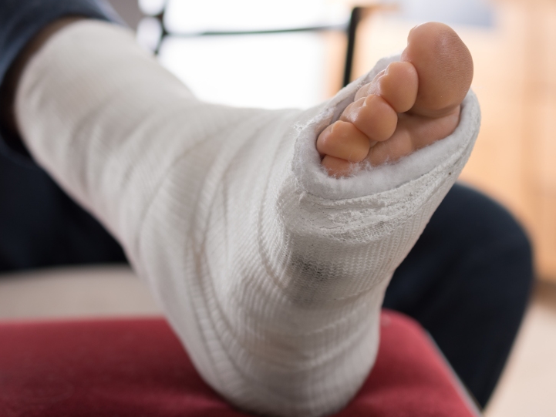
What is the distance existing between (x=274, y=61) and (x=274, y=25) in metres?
0.12

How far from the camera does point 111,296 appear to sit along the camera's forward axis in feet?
2.48

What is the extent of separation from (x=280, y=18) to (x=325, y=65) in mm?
227

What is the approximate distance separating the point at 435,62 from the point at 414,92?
2 cm

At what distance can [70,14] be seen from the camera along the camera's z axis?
561mm

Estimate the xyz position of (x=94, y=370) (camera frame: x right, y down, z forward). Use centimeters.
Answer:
(-13, 12, 48)

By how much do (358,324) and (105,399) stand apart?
0.56ft

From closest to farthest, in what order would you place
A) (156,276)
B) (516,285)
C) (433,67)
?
(433,67) < (156,276) < (516,285)

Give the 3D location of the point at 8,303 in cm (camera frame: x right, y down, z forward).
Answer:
(-29, 10, 73)

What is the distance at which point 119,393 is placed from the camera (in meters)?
0.45

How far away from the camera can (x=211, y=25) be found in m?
2.10

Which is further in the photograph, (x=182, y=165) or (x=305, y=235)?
(x=182, y=165)

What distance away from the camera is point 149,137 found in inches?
19.1

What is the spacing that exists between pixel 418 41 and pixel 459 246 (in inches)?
14.4

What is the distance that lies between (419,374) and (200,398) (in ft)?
0.53

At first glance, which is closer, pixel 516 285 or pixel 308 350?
pixel 308 350

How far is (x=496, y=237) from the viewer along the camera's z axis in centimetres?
63

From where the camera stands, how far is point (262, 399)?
43 centimetres

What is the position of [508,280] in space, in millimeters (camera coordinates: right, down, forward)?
(213, 67, 623)

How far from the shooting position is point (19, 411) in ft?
1.35

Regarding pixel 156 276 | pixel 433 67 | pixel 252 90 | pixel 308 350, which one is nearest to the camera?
pixel 433 67

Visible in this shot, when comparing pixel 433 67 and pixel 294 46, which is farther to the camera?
pixel 294 46

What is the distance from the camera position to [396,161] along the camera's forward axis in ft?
1.03
